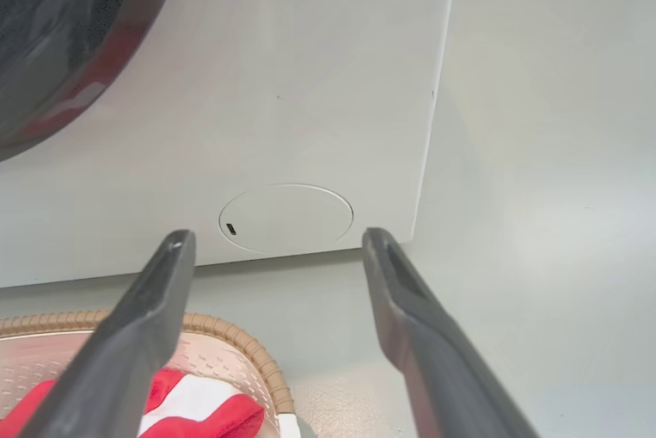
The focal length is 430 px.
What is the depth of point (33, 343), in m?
0.318
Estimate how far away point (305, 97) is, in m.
0.279
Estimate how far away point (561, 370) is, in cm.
36.3
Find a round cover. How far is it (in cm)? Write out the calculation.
Position in the image: (285, 218)
Edge pixels: (219, 222), (352, 215)
Size in pixels = sqrt((352 - 219)**2 + (222 - 215)**2) = 133 px
Actual size ~ 12.1 cm
Distance from the camera = focal length * actual size / size in pixels = 430 * 12.1 / 133 = 39.1 cm
